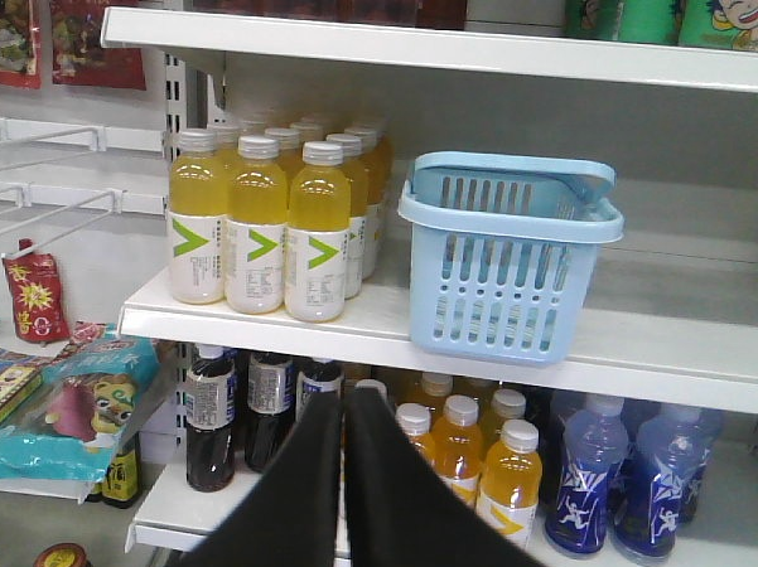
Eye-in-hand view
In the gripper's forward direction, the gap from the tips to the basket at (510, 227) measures 406 millimetres.
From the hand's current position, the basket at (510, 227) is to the right.
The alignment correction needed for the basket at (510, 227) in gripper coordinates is 153 millimetres right and 83 millimetres down.
